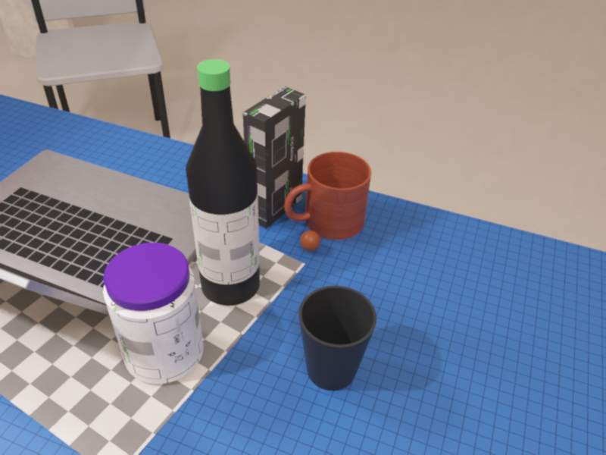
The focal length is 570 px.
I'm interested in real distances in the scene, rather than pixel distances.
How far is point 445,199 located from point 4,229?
1790 millimetres

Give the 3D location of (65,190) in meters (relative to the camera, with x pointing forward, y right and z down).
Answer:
(0.842, -0.353, -0.055)

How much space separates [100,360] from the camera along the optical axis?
2.104 feet

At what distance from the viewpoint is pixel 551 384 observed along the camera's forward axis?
0.639 meters

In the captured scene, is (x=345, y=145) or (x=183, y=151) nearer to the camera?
(x=183, y=151)

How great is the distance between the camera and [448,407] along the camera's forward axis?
61.3cm

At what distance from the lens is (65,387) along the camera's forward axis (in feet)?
2.018

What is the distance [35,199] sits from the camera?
0.824 m

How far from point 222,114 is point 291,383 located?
299 mm

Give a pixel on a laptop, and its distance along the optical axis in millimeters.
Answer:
(82, 225), 786 millimeters

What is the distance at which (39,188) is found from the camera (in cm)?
84.4

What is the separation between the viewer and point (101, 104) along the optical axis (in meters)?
2.722

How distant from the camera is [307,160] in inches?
96.01

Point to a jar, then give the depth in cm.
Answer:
(154,312), 54.2 cm

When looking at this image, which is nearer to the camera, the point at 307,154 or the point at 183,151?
the point at 183,151

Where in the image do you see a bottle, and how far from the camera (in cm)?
(223, 196), 58.8 cm

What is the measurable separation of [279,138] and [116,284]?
29.8 centimetres

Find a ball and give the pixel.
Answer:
(310,240)

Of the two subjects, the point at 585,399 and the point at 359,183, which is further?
the point at 359,183

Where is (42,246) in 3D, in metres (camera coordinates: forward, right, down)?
(0.753, -0.346, 0.026)

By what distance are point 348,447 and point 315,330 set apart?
4.96 inches
